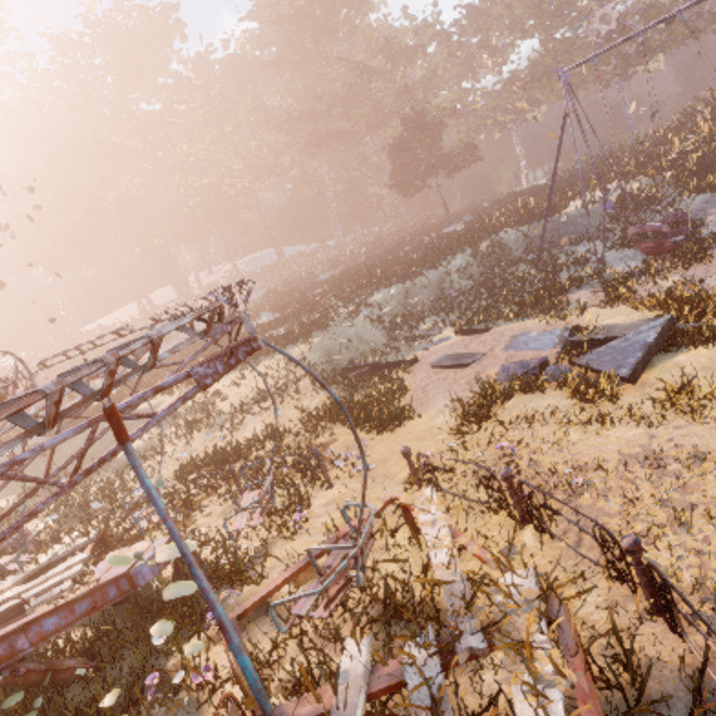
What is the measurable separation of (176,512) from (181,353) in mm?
23955

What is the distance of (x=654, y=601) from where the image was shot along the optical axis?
548 cm

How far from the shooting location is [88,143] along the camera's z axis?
53.7m

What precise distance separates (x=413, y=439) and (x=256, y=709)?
643cm

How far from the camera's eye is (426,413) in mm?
12146

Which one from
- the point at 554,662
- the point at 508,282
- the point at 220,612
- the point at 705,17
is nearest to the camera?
the point at 220,612

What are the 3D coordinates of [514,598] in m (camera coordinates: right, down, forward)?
(1.26, 1.97, 5.14)

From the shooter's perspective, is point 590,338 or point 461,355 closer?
point 590,338

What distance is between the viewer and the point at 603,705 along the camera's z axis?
193 inches

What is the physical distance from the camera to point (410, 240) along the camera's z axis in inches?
1768

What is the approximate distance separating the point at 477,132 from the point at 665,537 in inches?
2562

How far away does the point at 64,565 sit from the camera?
962cm

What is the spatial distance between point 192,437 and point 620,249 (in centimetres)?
1505

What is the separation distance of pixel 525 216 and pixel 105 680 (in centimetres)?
2655

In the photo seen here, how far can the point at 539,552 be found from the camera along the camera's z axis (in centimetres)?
676

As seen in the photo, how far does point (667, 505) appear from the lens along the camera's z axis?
6.76 metres

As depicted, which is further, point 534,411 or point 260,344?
point 534,411

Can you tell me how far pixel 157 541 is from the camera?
9163 millimetres

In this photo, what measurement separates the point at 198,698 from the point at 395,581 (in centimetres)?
251

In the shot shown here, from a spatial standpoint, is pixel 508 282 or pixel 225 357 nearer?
pixel 225 357

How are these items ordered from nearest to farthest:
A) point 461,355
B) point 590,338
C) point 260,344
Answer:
point 260,344
point 590,338
point 461,355

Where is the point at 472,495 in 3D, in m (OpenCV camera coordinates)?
(1.53, 1.89, 8.47)

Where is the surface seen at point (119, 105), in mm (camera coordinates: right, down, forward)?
(-26426, -28005, 60530)
